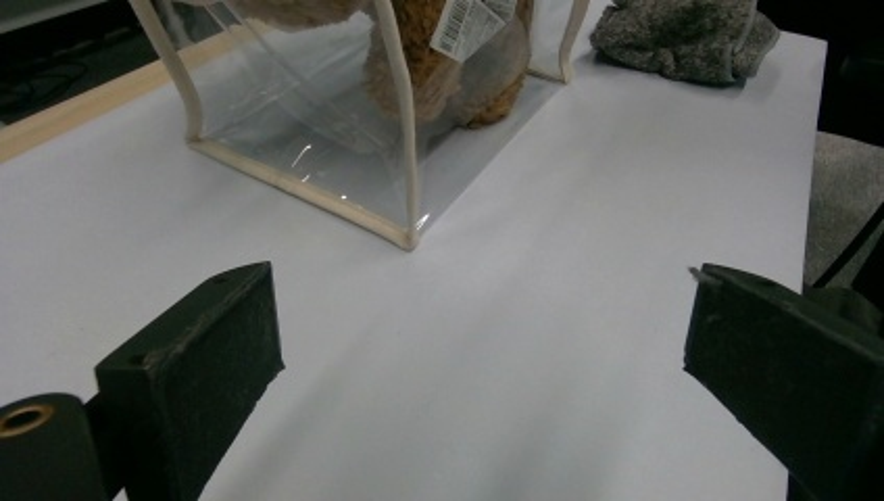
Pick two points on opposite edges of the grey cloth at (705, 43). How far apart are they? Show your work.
Physical size ≈ 15.6 cm
Edge pixels: (591, 43), (774, 43)
Size in the image = 774 - 591 = 183 px
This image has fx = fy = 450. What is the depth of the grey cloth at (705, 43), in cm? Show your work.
Depth = focal length * physical size / size in the image = 450 * 15.6 / 183 = 38.4 cm
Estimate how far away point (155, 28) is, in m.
0.274
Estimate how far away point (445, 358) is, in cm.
22.5
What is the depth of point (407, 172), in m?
0.247
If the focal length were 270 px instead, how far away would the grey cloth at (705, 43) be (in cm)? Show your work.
Depth = focal length * physical size / size in the image = 270 * 15.6 / 183 = 23.0 cm
